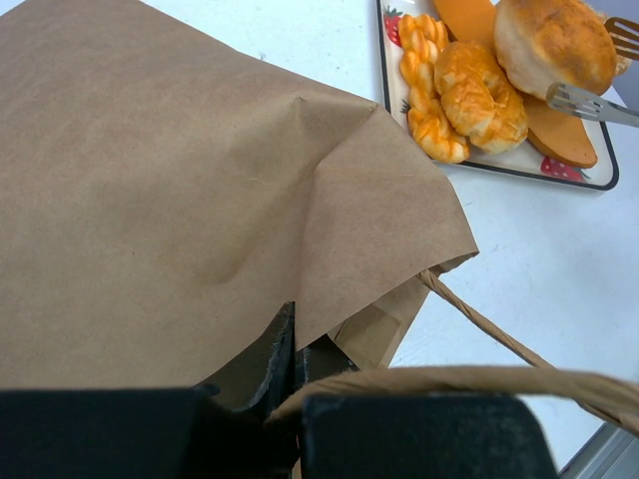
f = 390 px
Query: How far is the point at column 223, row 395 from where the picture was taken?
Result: about 6.8 cm
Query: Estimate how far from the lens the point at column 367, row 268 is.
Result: about 11.6 cm
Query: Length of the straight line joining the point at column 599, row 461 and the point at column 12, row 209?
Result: about 55.3 cm
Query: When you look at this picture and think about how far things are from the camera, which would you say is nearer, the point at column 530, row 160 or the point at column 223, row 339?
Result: the point at column 223, row 339
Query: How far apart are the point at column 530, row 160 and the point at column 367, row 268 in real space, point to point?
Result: about 46.9 cm
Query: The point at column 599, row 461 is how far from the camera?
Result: about 38.9 cm
